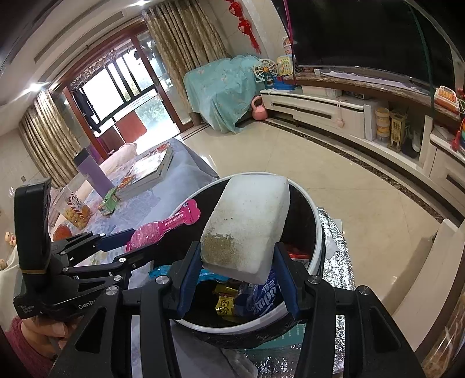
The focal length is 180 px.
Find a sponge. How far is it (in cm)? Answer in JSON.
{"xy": [246, 226], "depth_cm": 11.2}
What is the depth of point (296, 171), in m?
1.001
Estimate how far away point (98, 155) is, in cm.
218.8
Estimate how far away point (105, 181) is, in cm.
46.4
